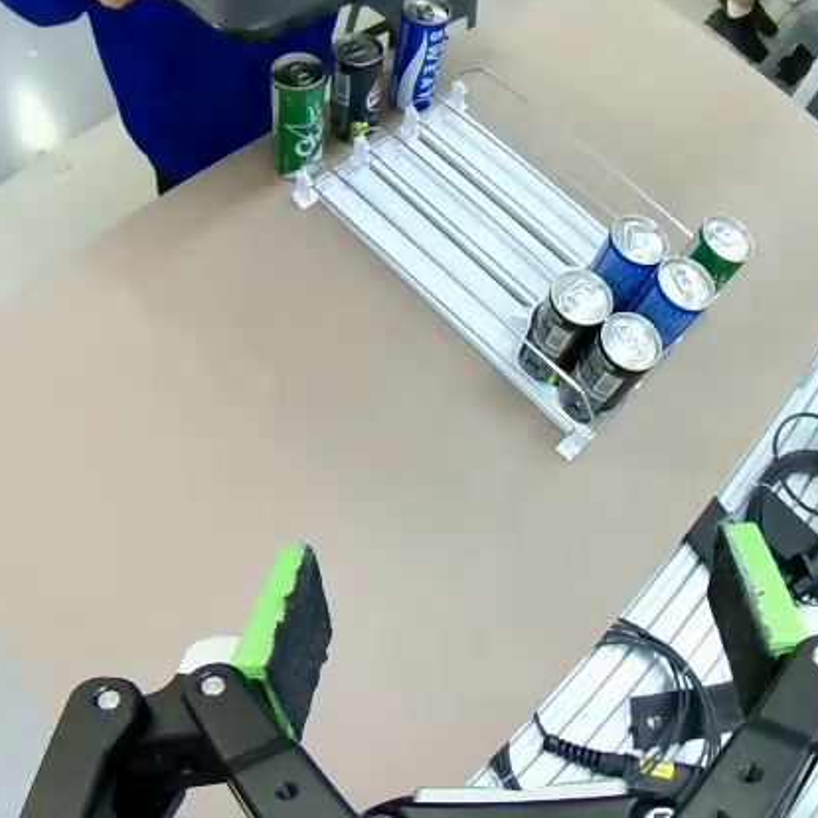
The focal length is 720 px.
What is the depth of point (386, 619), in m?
0.544
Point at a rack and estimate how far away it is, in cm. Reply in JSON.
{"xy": [479, 224], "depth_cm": 73.1}
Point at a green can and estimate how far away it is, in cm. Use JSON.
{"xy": [299, 72], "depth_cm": 61.8}
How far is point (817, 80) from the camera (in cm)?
204.7
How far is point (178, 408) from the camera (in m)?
0.586
